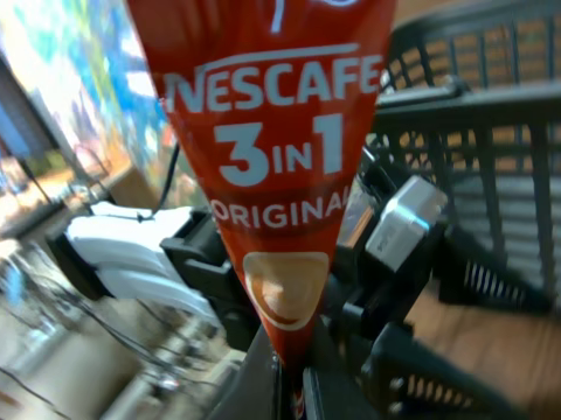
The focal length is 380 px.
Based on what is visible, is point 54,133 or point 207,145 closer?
point 207,145

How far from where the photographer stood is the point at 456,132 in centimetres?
27.7

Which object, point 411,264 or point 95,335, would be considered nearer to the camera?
point 411,264

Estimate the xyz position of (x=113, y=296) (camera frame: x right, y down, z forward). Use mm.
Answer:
(-198, 103, 450)

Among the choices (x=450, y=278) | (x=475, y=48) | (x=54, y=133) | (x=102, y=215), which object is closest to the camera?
(x=450, y=278)

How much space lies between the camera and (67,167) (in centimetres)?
139.2

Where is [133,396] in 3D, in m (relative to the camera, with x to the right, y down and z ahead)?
(-0.579, 0.737, 1.495)

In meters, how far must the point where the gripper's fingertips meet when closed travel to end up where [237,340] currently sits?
0.269

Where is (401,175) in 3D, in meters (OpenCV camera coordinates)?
(0.075, -0.021, 0.233)

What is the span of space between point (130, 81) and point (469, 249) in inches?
46.38

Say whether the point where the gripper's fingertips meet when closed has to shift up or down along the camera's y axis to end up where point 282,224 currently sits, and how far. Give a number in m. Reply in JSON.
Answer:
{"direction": "up", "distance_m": 0.032}

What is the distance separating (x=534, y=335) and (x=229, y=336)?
1.007 ft

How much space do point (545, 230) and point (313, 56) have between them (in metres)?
0.318

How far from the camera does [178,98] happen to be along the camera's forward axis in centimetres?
5.9

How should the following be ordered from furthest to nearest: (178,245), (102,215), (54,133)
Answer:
(54,133)
(102,215)
(178,245)

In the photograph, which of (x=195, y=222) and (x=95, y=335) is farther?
(x=95, y=335)

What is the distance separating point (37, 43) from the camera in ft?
4.284

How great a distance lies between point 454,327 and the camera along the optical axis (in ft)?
1.385

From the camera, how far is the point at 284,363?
0.262 ft

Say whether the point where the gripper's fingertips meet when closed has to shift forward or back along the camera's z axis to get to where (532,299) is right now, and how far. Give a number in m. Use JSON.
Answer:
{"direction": "forward", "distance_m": 0.155}

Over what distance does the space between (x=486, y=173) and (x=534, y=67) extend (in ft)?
0.950

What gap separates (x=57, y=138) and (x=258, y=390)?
150.0cm

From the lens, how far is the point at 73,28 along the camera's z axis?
117.4 cm

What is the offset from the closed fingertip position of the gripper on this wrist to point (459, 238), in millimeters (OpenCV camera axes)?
(129, -14, 176)

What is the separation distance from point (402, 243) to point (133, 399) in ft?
5.225

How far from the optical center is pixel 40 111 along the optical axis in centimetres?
126.5

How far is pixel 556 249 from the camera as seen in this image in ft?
0.993
